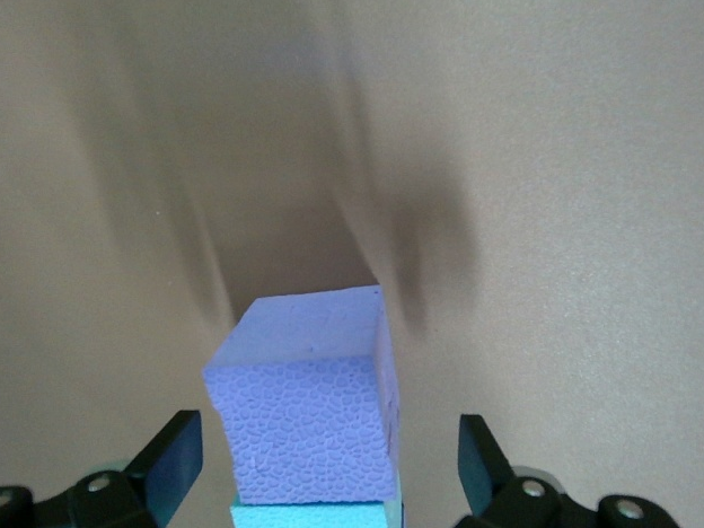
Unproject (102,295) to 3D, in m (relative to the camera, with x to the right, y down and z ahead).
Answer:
(-0.126, 0.016, 0.222)

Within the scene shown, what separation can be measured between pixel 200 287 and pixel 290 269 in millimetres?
47

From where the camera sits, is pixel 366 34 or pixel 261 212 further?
pixel 261 212

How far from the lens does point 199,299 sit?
21.1 cm

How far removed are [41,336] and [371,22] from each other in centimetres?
23.3

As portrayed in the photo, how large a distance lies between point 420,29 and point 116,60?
4.88 inches

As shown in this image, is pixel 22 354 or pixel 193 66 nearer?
pixel 193 66

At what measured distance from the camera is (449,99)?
0.529 ft

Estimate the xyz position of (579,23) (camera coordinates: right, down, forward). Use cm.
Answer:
(7.6, -8.1, 14.6)

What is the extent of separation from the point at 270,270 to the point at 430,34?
11.5 centimetres

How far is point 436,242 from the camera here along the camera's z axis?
17.9cm

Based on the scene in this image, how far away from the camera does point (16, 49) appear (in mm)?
189

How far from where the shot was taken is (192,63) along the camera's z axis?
0.176m

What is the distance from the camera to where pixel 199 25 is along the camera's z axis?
0.560 ft

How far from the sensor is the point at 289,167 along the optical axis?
0.595 feet

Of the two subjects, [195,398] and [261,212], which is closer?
[261,212]

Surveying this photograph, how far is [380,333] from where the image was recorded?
0.162 meters
